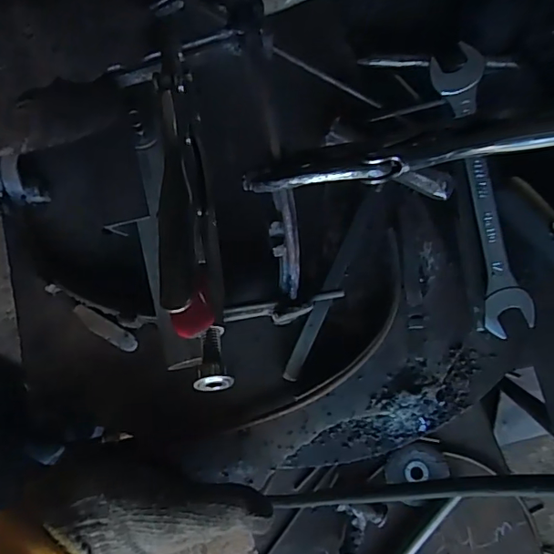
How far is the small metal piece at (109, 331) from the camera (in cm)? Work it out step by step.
Edge pixels: (73, 309), (137, 348)
Actual size parallel to the image plane ≈ 5.0 cm
Apparent size = √((137 - 73)² + (348 - 309)²) = 75 px
Focal length ≈ 520 px
Distance = focal length · actual size / apparent size = 520 · 5.0 / 75 = 34.7 cm
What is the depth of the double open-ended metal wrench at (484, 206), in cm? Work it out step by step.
Edge pixels: (452, 69), (505, 337)
Actual size parallel to the image plane ≈ 20.0 cm
Apparent size = √((505 - 452)² + (337 - 69)²) = 273 px
Distance = focal length · actual size / apparent size = 520 · 20.0 / 273 = 38.1 cm
